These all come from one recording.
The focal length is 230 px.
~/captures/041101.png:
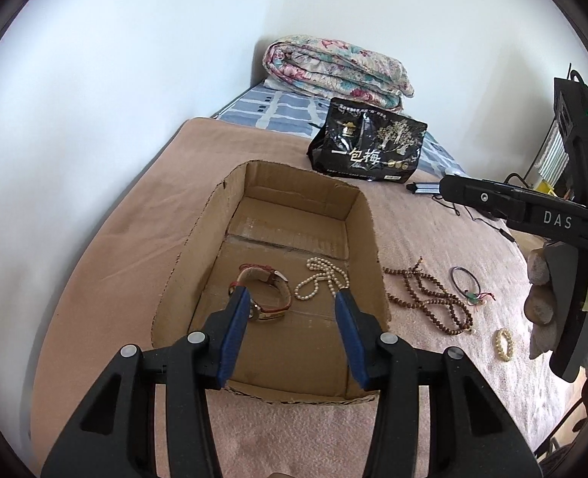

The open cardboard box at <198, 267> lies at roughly 20.7cm from the camera.
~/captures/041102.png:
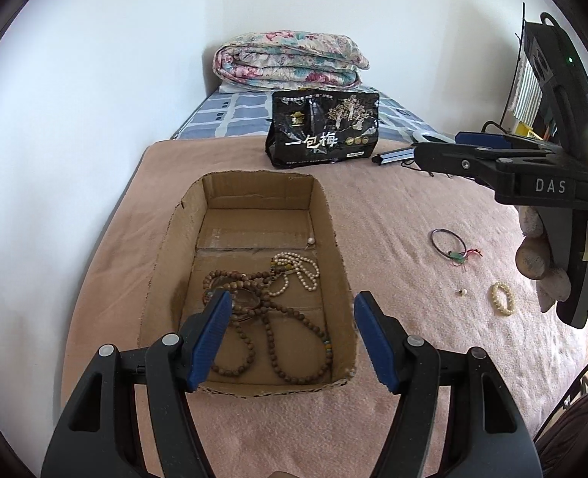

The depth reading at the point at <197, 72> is 73.6cm.
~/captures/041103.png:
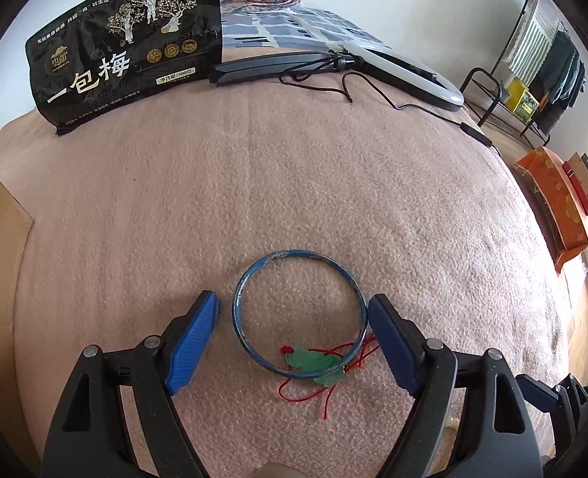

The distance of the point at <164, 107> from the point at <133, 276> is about 17.2cm.
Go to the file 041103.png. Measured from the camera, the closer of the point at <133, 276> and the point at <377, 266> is the point at <133, 276>.
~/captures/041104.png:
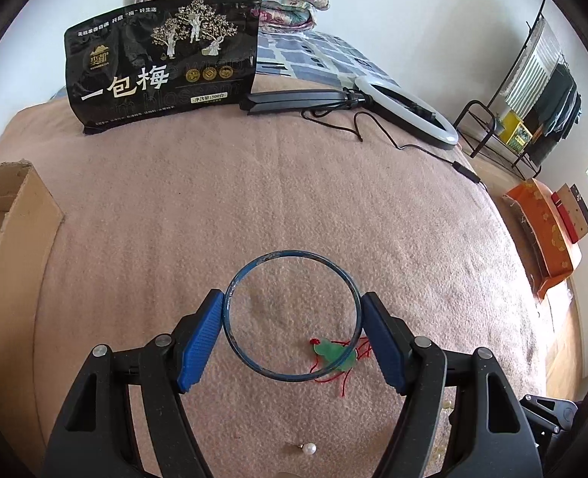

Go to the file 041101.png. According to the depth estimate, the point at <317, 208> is 33.1cm from the camera.
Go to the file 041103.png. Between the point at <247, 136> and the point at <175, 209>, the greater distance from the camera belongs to the point at <247, 136>.
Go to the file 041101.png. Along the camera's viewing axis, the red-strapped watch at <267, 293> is 23.6cm out.
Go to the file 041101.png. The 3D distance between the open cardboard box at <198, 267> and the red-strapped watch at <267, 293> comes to 7.4cm.
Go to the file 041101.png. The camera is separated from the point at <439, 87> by 117.1cm.
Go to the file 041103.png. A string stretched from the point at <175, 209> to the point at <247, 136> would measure 8.3cm.
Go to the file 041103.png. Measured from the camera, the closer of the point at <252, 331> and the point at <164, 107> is the point at <252, 331>.
